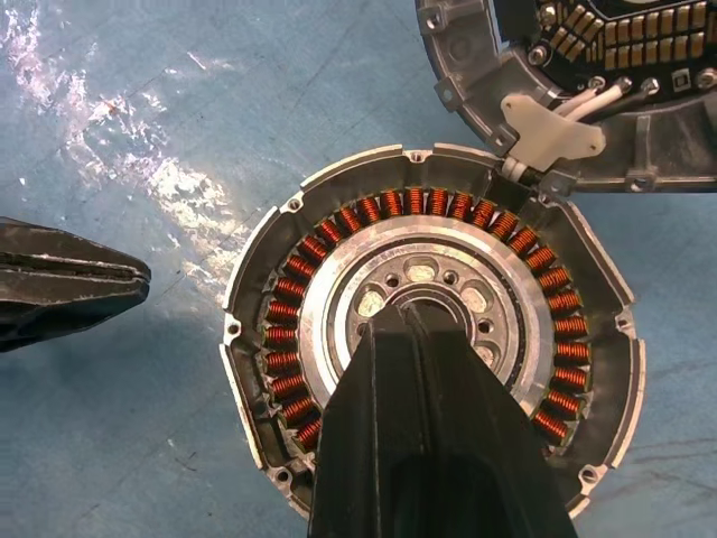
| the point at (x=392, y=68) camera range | 17 centimeters |
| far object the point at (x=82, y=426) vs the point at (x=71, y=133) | the point at (x=71, y=133) |
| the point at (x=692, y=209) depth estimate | 15 centimeters |
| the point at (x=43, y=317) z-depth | 10 centimeters |
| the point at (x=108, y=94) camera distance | 17 centimeters |
